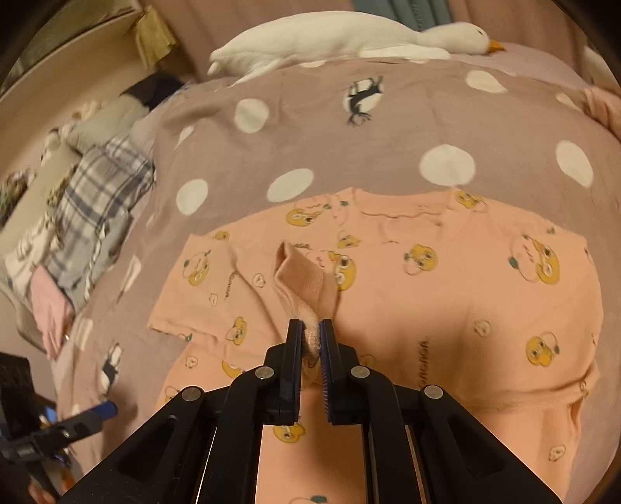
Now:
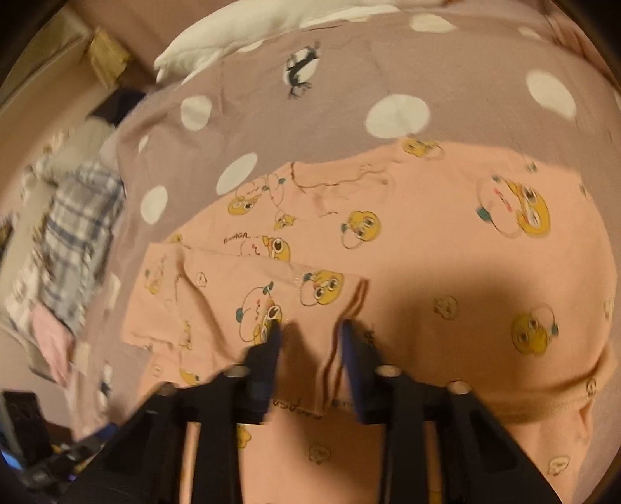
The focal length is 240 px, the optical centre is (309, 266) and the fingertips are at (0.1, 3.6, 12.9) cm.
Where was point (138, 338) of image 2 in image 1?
[173, 326]
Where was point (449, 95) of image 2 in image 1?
[493, 155]
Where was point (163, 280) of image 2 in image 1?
[207, 274]
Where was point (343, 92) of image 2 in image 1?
[401, 131]
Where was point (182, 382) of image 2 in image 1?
[223, 375]
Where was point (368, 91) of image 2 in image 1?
[424, 136]
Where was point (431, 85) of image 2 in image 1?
[479, 143]
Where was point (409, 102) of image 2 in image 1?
[459, 155]
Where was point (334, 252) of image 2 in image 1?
[397, 276]
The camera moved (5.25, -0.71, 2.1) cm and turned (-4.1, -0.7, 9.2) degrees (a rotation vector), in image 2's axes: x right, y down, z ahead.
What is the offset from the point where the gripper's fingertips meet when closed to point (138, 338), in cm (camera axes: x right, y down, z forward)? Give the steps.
Match in image 1: (173, 326)
Lens distortion: too large to triangulate
Depth ≈ 19.9 cm
Right of the camera ≈ -18.1 cm
Down from the camera ≈ 7.6 cm
Offset = (right, down, depth) − fingertips = (-18.1, 7.6, 19.9) − (0.1, 3.6, 12.9) = (-18.2, 4.0, 7.0) cm
Is that point where the fingertips would close? no
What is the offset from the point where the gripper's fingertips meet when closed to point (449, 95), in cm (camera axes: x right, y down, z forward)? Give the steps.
Match in image 1: (493, 155)
Lens distortion: too large to triangulate
Depth ≈ 16.0 cm
Right of the camera ≈ 13.7 cm
Down from the camera ≈ -16.9 cm
Offset = (right, down, depth) − fingertips = (13.7, -16.9, 16.0) − (0.1, 3.6, 12.9) = (13.6, -20.5, 3.1) cm
Is that point where the fingertips would close? no
